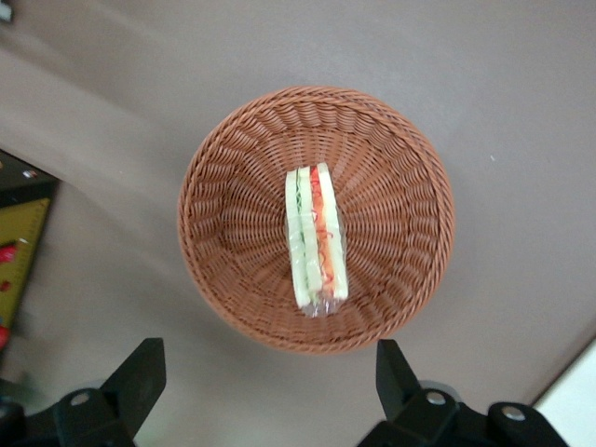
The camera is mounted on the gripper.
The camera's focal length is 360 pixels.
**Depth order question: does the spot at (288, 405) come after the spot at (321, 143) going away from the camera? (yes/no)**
Yes

